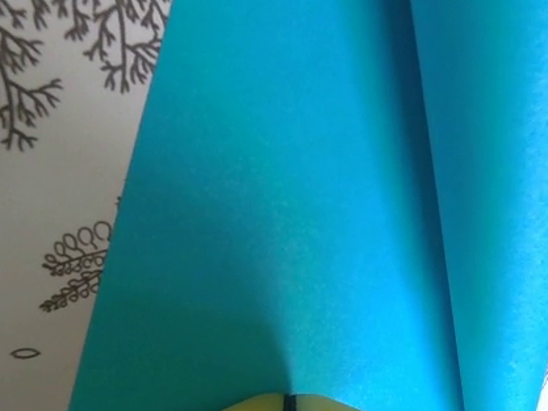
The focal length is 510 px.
> 13cm — is the sheet @ [302, 176] closer than that to the camera?
[1] Yes
[2] No
[1]
> how far is the sheet @ [302, 176] from pixel [128, 177] in real life
[1] 1.3cm
[2] 0.3cm
[3] 0.6cm
[4] 2.7cm
[4]
> What's the straight distance from pixel [160, 273] over to pixel [95, 154]?
[1] 20.8cm
[2] 2.0cm
[3] 9.5cm
[4] 4.3cm
[2]
> Tell me the distance from the viewpoint to pixel [187, 139].
[1] 3.5cm
[2] 1.7cm
[3] 14.3cm
[4] 7.1cm
[4]
> Range to pixel [128, 177]?
[1] 6.8cm
[2] 4.0cm
[1]
> Is pixel [493, 410] less than 9cm from the camera?
[1] No
[2] Yes
[1]
> How far does pixel [160, 273] lie from the point of view of this shot?
[1] 23.4cm
[2] 7.4cm
[3] 13.1cm
[4] 4.1cm
[2]
